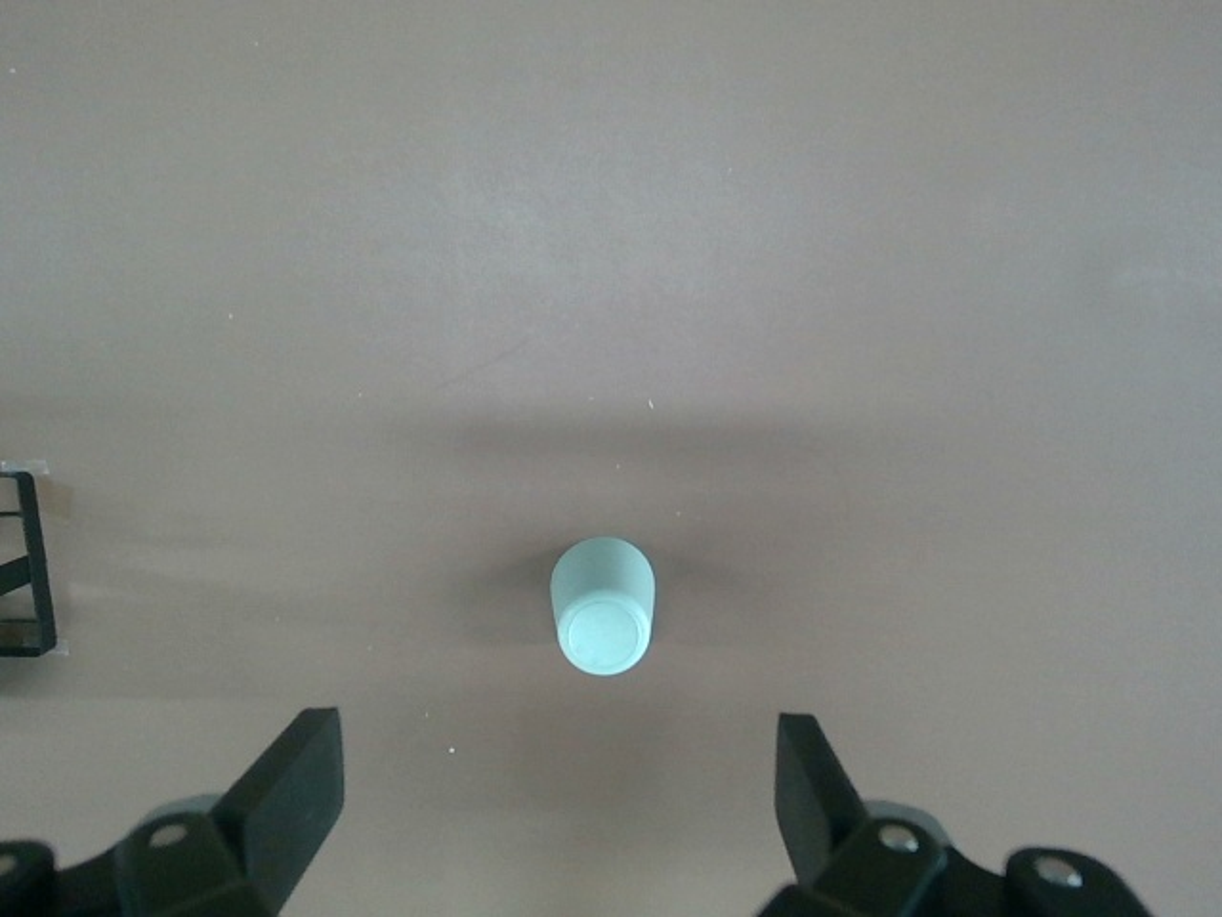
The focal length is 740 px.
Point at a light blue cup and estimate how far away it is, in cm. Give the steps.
Pixel: (600, 577)
Endpoints: (554, 606), (652, 606)
Span in pixels = 652 − 554 = 98 px
Physical span ≈ 6.1 cm
Distance from the camera = focal length × physical span ÷ span in pixels = 740 × 6.1 ÷ 98 = 46.1 cm
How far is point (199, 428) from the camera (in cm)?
50.2
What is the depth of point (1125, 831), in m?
0.58
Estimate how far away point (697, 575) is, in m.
0.53
